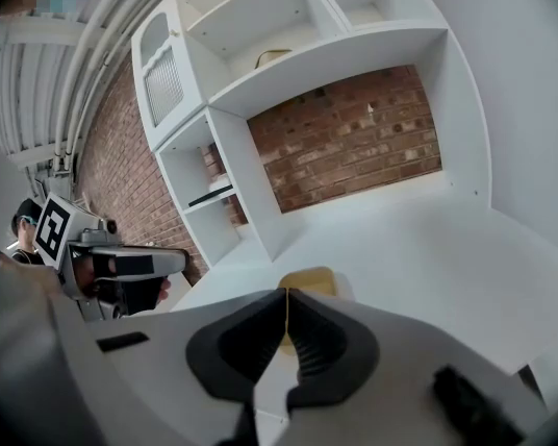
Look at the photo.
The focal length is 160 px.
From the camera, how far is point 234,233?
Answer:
76.3 centimetres
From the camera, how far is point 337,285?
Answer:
31.5 centimetres
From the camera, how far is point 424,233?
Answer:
31.3 centimetres
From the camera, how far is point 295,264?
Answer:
44.6 centimetres
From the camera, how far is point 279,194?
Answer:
73.3 centimetres
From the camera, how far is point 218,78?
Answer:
39.9 centimetres
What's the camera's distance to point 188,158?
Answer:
58.6 centimetres
